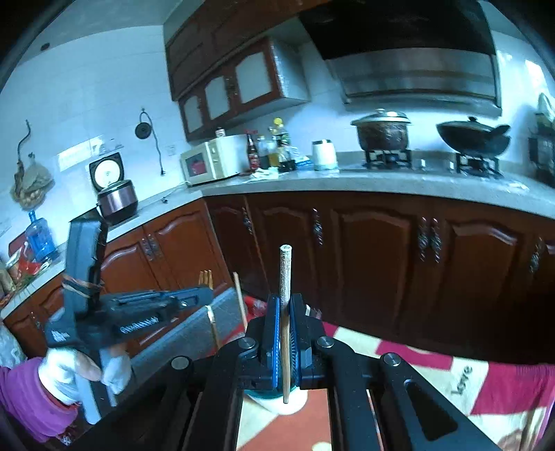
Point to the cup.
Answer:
(281, 399)

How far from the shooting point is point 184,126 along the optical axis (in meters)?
1.50

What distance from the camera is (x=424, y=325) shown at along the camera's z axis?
2.217ft

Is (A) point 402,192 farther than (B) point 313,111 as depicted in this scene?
No

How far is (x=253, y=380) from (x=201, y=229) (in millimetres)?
1288

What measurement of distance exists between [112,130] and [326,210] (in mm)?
1632

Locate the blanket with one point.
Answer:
(486, 385)

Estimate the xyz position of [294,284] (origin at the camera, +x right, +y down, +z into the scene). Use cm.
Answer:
(7.6, 19.6, 107.8)

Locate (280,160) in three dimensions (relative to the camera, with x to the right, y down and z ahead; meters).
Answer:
(0.005, -0.445, 1.050)

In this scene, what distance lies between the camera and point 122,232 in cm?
88.4

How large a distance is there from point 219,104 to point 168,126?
57.4 centimetres

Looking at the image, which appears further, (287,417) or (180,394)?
(287,417)

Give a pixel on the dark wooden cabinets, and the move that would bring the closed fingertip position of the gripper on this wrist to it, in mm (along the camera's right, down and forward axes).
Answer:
(375, 264), offset (347, 28, 595)

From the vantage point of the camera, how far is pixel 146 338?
1.06m

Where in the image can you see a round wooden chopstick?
(285, 278)

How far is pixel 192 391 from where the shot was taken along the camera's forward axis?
0.203ft

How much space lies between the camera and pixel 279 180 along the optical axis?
0.81 meters

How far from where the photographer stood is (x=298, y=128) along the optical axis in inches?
48.59

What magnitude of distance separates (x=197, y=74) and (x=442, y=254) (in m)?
1.77

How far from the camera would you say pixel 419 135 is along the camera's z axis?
807 millimetres
